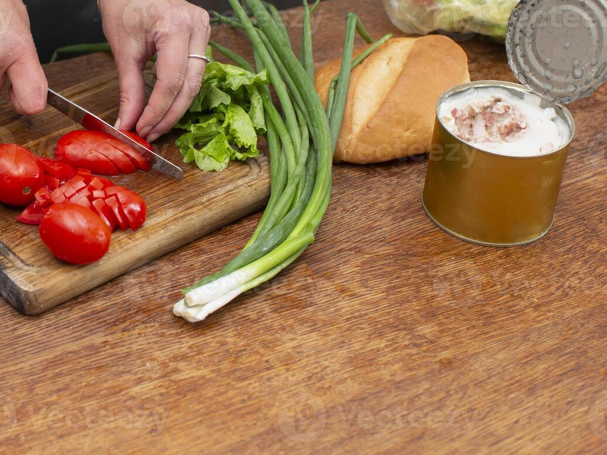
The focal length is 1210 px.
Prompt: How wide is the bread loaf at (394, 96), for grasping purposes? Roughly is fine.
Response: ~100 mm

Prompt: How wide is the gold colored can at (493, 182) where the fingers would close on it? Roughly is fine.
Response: ~100 mm

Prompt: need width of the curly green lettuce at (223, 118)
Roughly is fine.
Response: ~91 mm

